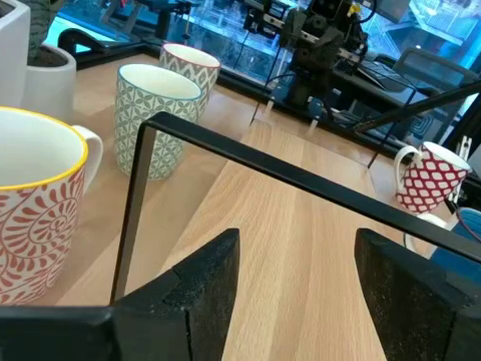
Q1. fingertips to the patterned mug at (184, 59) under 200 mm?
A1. no

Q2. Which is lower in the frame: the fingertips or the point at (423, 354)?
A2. the point at (423, 354)

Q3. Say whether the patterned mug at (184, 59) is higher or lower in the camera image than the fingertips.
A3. higher

